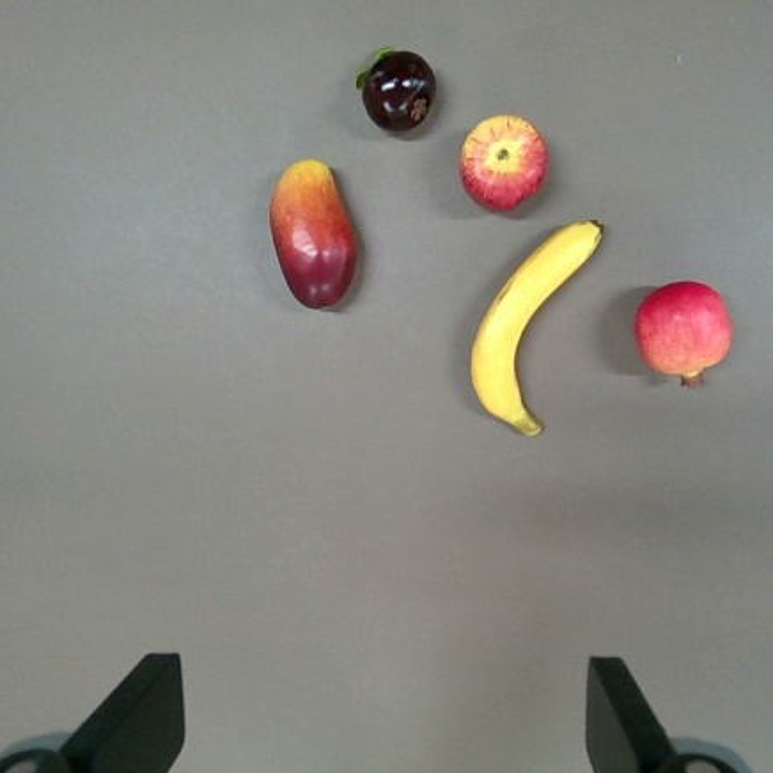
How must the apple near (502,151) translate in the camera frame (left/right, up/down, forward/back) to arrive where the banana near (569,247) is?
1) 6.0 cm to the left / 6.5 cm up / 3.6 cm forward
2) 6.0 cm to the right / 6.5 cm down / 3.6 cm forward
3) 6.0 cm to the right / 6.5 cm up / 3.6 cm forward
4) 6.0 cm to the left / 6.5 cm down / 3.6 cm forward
2

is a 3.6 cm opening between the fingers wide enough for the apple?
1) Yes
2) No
2

